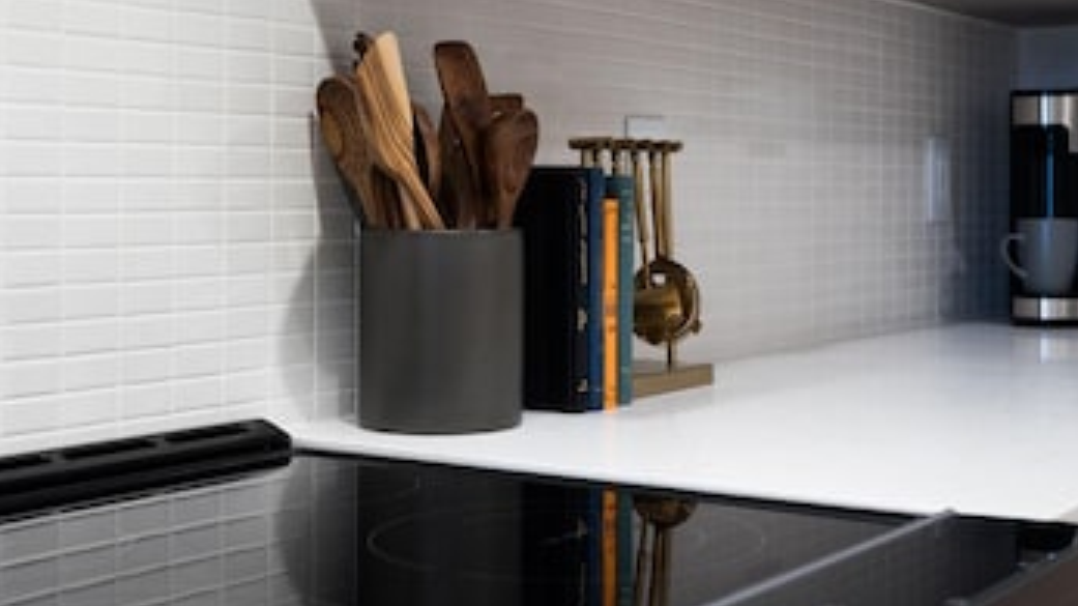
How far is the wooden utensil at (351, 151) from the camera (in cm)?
134.6
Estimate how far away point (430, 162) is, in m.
1.376
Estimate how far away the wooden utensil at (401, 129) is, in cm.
131.5
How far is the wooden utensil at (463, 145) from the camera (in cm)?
141.4
